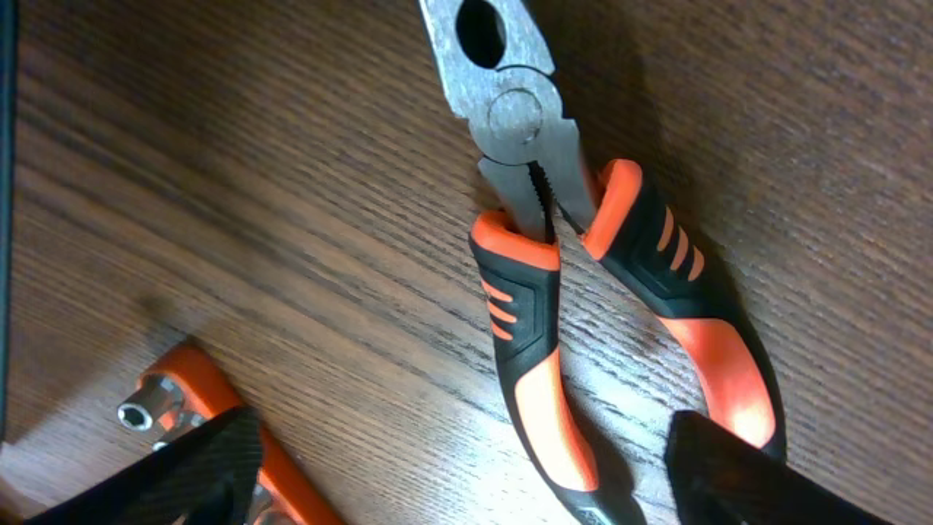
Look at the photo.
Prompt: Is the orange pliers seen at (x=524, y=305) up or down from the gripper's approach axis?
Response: Up.

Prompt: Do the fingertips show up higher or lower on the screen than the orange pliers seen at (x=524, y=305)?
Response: Lower.

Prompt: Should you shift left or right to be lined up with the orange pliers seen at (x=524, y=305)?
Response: Right.

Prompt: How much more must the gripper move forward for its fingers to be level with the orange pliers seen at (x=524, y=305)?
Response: 0.7cm.

